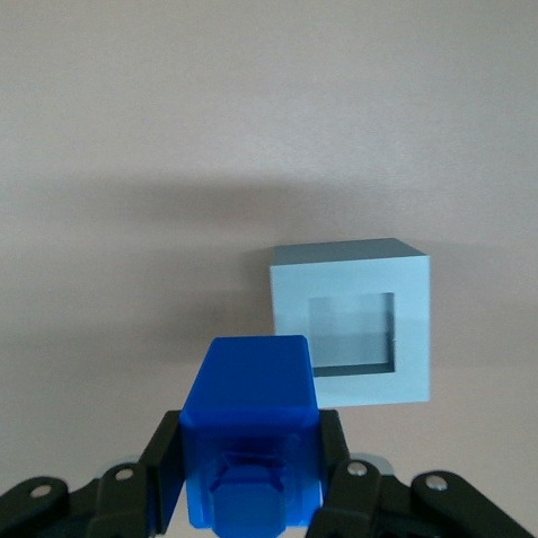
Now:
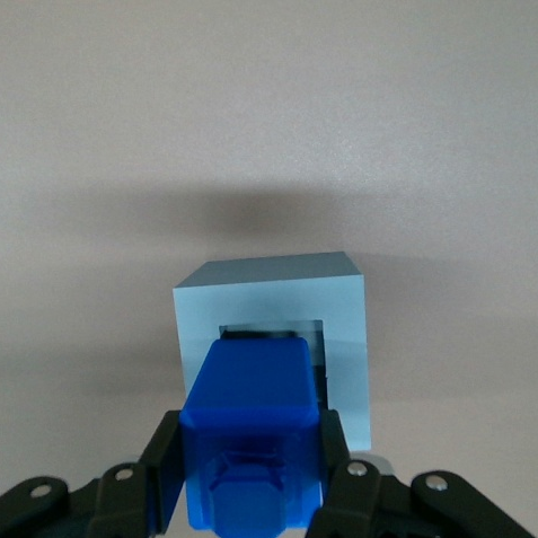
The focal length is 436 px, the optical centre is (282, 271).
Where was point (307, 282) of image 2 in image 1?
[382, 261]
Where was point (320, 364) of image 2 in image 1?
[389, 331]
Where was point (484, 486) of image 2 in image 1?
[509, 443]
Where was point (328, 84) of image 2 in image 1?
[384, 92]
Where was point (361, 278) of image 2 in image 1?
[427, 258]
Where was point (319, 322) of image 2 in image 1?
[391, 294]
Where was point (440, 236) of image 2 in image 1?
[477, 225]
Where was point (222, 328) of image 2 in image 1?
[309, 301]
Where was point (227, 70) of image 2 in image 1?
[296, 78]
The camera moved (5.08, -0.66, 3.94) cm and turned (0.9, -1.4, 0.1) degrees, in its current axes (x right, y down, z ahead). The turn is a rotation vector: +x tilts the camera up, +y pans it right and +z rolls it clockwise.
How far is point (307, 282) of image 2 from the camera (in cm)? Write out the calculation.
In image 1: (382, 261)
Lens distortion: small
Without the rotation = (382, 261) rotated by (-0.9, 1.4, -0.1) degrees = (393, 268)
Shift in x = 393 - 307 = 86 px
Pixels from centre = 393 - 282 = 111 px
Depth = (focal length × move right - pixels from centre × move ahead) / shift = (436 × 5.08 - 111 × 3.94) / 86 = (2214.88 - 437.34) / 86 = 1777.54 / 86 = 20.7 cm
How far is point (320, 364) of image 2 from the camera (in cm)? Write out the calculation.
In image 1: (389, 331)
Lens distortion: small
Without the rotation = (389, 331) rotated by (-0.9, 1.4, -0.1) degrees = (401, 338)
Shift in x = 401 - 320 = 81 px
Pixels from centre = 401 - 282 = 119 px
Depth = (focal length × move right - pixels from centre × move ahead) / shift = (436 × 5.08 - 119 × 3.94) / 81 = (2214.88 - 468.86) / 81 = 1746.02 / 81 = 21.6 cm
